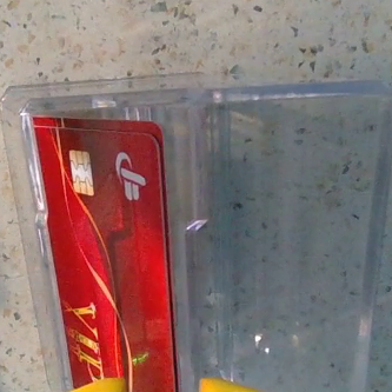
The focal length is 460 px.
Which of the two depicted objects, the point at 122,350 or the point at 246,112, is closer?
the point at 122,350

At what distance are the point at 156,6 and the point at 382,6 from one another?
0.207ft

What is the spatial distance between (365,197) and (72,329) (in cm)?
10.0

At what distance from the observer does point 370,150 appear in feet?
0.486

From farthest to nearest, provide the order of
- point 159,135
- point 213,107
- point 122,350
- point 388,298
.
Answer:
1. point 388,298
2. point 213,107
3. point 122,350
4. point 159,135

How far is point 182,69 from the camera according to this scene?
13.6 centimetres

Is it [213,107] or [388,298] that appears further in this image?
[388,298]

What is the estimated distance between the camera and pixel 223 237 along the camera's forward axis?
0.494 ft

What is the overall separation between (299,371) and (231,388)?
9.7cm

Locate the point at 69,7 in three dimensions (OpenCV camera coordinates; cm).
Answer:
(-3.5, -5.2, 12.8)

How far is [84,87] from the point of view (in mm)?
134

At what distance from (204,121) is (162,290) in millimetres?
57

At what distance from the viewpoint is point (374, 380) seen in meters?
0.172

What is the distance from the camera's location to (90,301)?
122 millimetres

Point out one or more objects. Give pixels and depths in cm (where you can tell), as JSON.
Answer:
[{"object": "red credit card", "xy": [114, 273], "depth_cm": 11.2}, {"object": "clear tray", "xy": [302, 224]}]

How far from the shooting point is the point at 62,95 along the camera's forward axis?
134 mm

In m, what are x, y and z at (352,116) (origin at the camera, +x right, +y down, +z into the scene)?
(0.047, -0.024, 0.145)

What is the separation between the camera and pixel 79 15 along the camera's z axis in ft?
0.423
